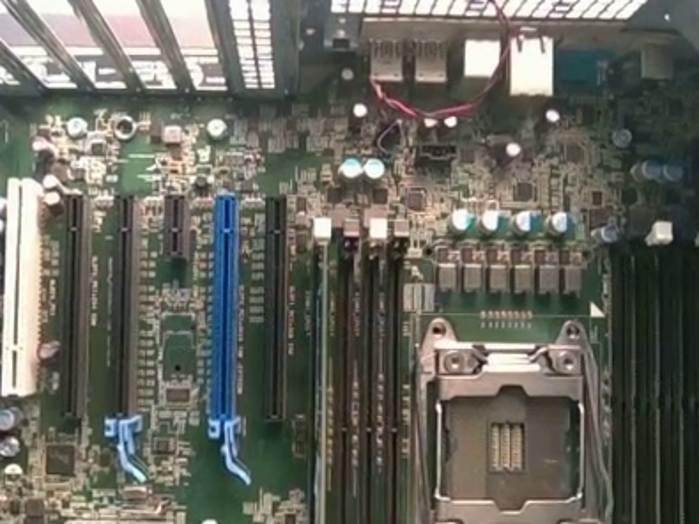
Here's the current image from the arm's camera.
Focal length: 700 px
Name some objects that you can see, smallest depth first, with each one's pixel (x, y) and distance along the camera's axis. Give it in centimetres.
- white expansion slot: [22, 292]; 27.6 cm
- blue expansion slot: [223, 423]; 27.8 cm
- black RAM slot: [76, 252]; 28.2 cm
- black RAM slot: [121, 317]; 28.3 cm
- black RAM slot: [176, 223]; 28.4 cm
- black RAM slot: [276, 234]; 28.5 cm

